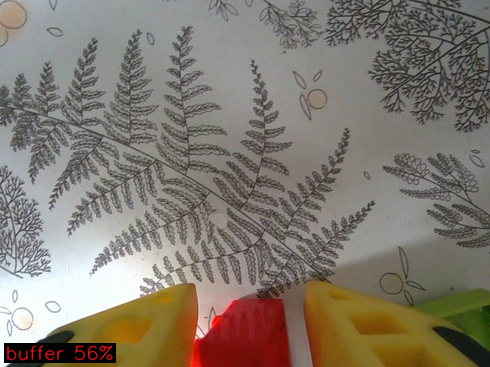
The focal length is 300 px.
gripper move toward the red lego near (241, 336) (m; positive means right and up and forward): [-0.003, -0.004, -0.011]
